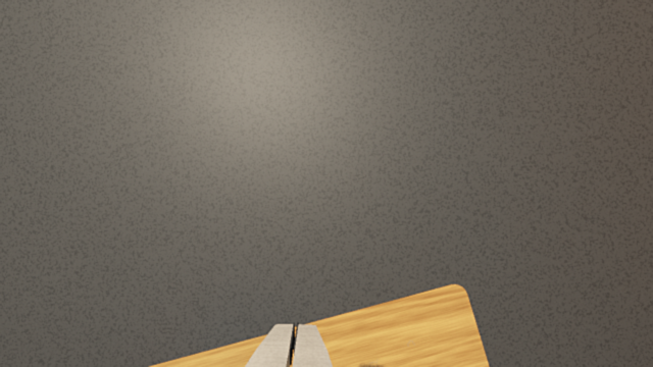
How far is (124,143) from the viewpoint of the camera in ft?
0.892

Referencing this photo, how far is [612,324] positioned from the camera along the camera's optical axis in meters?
0.249

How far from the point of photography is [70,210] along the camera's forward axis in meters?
0.271

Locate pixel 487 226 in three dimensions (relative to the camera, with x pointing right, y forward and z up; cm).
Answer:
(10.8, 25.6, -2.9)

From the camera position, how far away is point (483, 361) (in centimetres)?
25.1

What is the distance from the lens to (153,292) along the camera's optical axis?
0.265 m

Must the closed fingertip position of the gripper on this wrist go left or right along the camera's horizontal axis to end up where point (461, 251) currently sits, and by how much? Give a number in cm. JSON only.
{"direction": "right", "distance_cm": 10.2}

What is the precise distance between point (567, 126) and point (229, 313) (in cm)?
26.3

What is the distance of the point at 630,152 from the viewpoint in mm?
254

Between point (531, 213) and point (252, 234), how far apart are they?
0.621ft

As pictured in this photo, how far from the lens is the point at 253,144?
0.267m

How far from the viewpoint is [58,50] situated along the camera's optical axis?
27.8 cm

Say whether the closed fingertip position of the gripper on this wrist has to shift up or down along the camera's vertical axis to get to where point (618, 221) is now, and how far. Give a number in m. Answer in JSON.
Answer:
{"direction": "up", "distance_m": 0.030}

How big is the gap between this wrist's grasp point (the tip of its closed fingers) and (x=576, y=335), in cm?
21.1

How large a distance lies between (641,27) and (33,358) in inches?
18.80

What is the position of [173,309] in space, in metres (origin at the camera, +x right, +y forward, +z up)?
(-0.106, 0.264, -0.087)

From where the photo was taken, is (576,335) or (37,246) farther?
(37,246)

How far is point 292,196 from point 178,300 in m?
0.107

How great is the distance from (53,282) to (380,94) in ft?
0.871

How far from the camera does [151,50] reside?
275mm

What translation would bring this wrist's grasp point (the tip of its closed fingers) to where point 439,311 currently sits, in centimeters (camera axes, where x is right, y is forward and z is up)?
(8.7, 11.2, -3.0)

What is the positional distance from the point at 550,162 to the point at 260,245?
204 millimetres

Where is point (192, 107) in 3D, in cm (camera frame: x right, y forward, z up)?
(-9.5, 27.1, 5.4)
